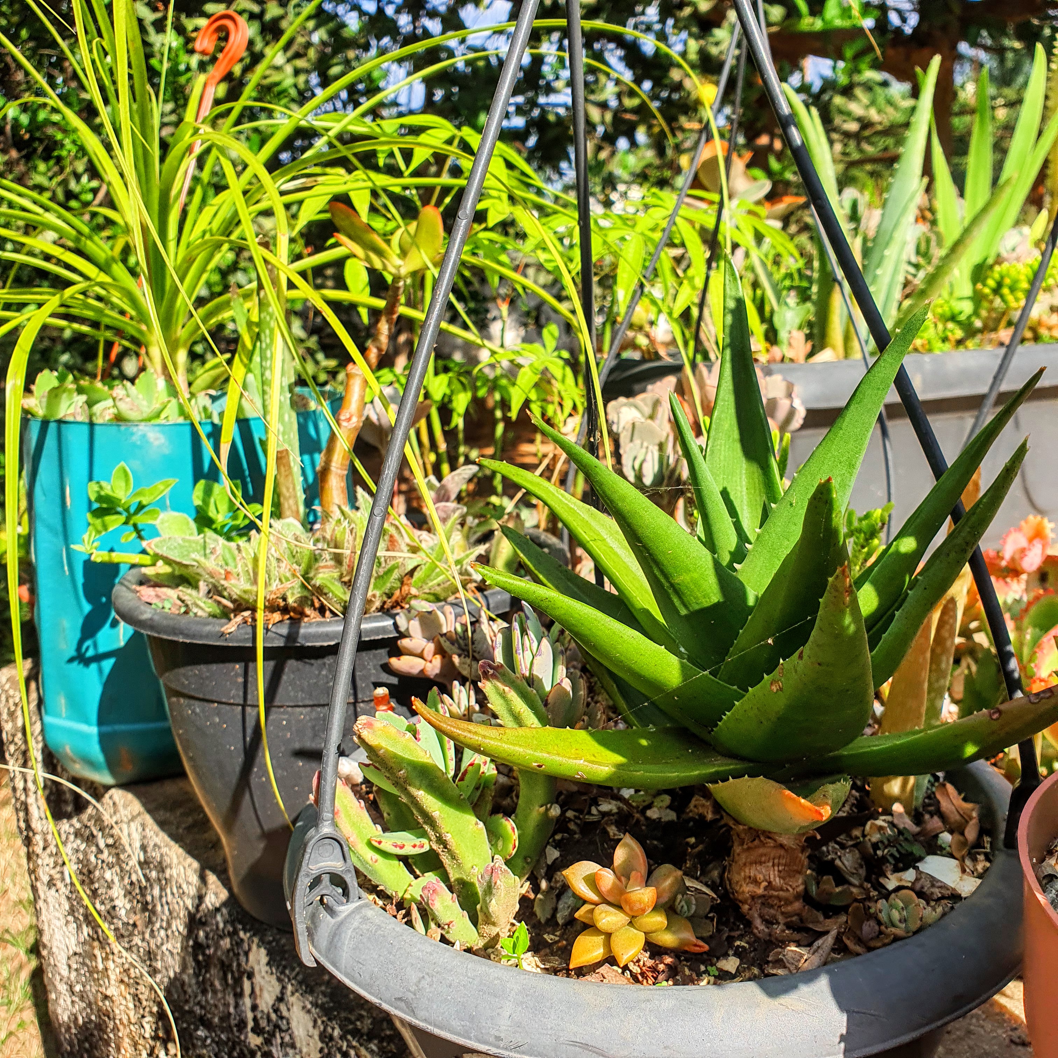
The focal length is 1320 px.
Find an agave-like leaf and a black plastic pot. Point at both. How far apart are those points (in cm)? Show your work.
Agave-like leaf: pixel (601, 754), depth ≈ 54.5 cm
Black plastic pot: pixel (234, 723), depth ≈ 74.4 cm
Offset across the image ≈ 19.7 cm
Depth offset = 74.4 − 54.5 = 19.9 cm
Total distance = √(offset across the image² + depth offset²) = √(19.7² + 19.9²) = 28.0 cm
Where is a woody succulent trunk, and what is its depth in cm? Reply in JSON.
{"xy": [398, 270], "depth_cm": 80.2}
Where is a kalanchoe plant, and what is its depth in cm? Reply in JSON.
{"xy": [307, 565], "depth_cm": 74.1}
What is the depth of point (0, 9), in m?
1.139
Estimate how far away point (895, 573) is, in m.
0.560
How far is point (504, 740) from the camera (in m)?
0.531
